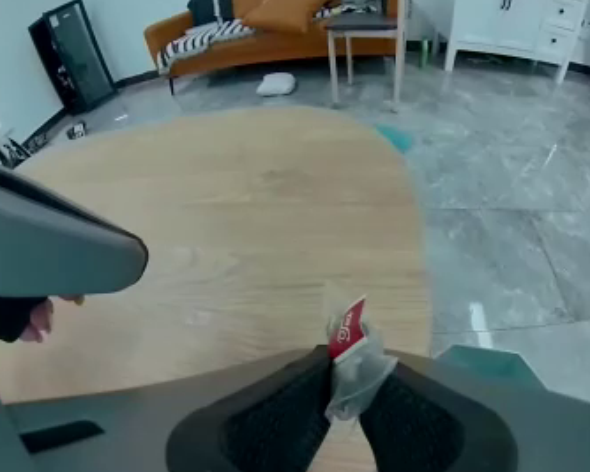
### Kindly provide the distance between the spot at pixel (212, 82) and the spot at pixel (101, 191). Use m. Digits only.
1.926

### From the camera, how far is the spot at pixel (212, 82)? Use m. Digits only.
1.872

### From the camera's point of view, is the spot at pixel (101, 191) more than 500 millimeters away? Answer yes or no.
No

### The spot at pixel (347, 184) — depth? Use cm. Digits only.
25.3

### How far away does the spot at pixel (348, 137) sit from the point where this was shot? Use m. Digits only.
0.304

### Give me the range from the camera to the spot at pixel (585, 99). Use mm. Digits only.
1012

